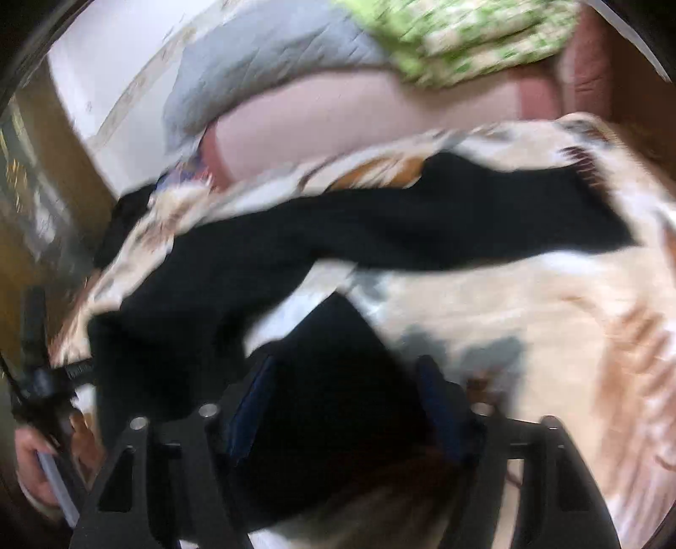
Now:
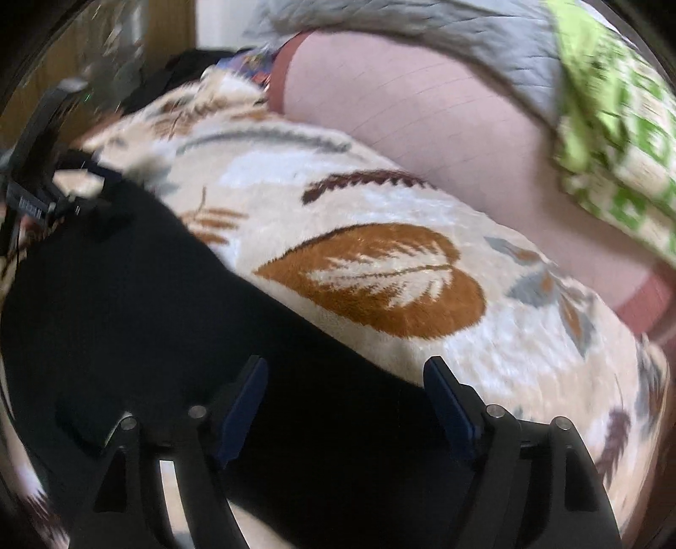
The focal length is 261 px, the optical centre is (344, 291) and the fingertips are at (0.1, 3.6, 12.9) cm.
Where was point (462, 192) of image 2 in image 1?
[382, 137]
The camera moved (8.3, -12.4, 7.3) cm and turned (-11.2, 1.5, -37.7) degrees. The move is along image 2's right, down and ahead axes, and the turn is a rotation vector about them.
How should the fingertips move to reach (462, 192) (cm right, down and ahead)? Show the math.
In image 1: (382, 137)
Lens distortion: too large to triangulate
Depth by eye ≈ 28.1 cm
Right of the camera ≈ 14.5 cm
Down from the camera ≈ -12.1 cm
Offset = (right, down, depth) - fingertips = (14.5, -12.1, 28.1) - (0.1, 3.6, 12.9) = (14.4, -15.7, 15.2) cm
Between the fingers? no
